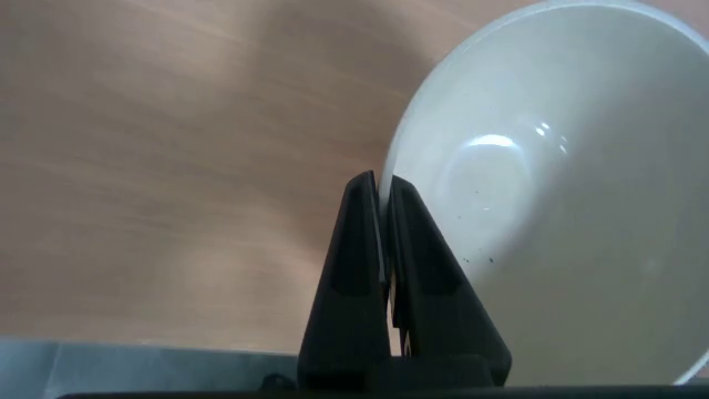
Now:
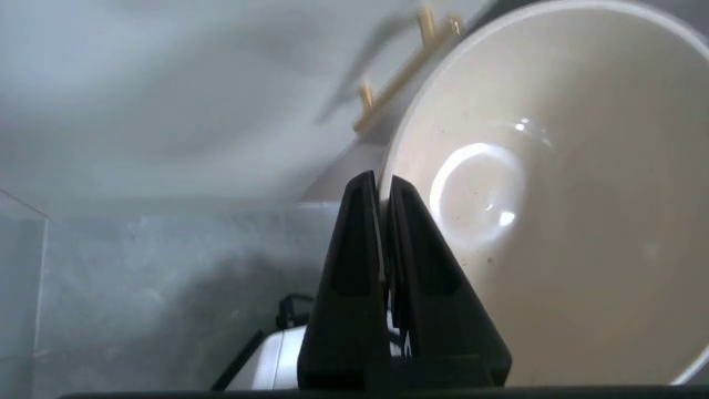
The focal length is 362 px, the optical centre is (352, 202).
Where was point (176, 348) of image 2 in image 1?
out of view
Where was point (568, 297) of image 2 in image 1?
out of view
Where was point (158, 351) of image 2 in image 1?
out of view
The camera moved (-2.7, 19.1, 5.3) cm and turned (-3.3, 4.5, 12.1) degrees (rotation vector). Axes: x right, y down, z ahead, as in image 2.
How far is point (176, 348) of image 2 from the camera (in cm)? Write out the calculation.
Match in image 1: out of view, so can't triangulate
Depth: about 70.7 cm
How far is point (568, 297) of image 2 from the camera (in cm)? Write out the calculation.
Match in image 1: out of view, so can't triangulate
Depth: about 16.2 cm
